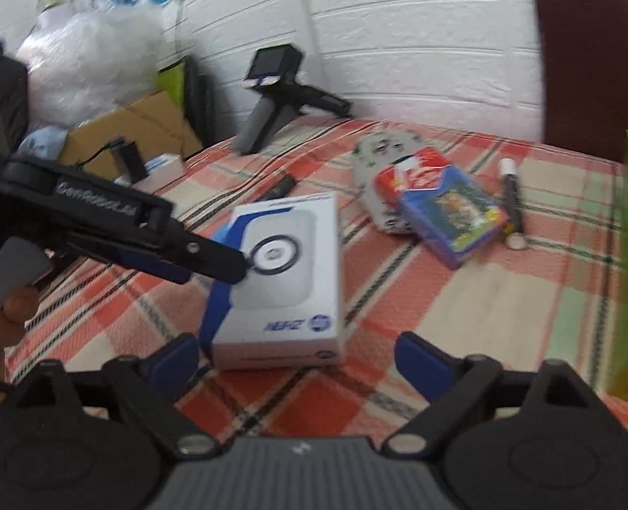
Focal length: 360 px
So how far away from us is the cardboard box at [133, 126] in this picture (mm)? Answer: I'd estimate 602 millimetres.
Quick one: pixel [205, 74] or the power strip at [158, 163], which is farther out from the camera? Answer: Pixel [205, 74] is further away.
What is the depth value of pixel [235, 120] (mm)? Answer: About 794 millimetres from the camera.
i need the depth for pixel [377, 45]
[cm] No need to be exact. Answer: 47 centimetres from the camera.
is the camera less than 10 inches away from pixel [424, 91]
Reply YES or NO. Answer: NO.
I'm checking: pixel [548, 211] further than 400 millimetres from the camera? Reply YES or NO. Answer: NO.
